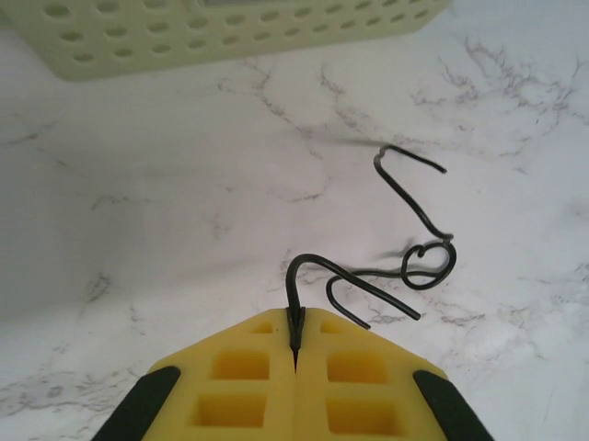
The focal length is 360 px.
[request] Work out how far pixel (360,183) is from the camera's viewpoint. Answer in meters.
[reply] 0.192 meters.
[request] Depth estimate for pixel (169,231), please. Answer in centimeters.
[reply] 16.4 centimeters.
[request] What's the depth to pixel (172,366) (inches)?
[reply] 2.6 inches.
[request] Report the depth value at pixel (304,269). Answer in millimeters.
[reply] 180 millimeters.
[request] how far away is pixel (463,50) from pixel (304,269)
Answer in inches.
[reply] 6.6 inches.
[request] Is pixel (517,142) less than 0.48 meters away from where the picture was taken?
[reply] Yes.
